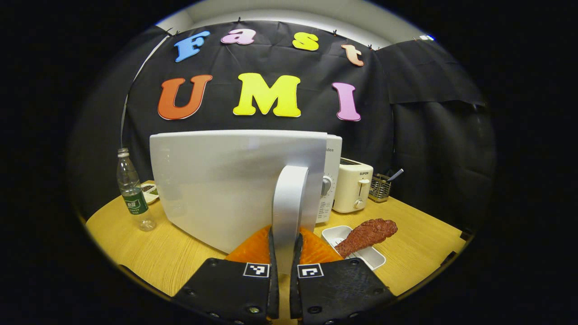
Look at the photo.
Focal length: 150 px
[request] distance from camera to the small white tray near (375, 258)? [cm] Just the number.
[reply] 16.2
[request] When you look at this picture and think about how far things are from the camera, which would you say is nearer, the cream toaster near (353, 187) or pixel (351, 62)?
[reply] cream toaster near (353, 187)
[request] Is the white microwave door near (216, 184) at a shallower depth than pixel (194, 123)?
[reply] yes
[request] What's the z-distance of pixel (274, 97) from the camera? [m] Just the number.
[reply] 0.657
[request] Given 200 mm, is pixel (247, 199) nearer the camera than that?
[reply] yes
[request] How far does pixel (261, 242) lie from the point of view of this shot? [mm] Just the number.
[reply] 91
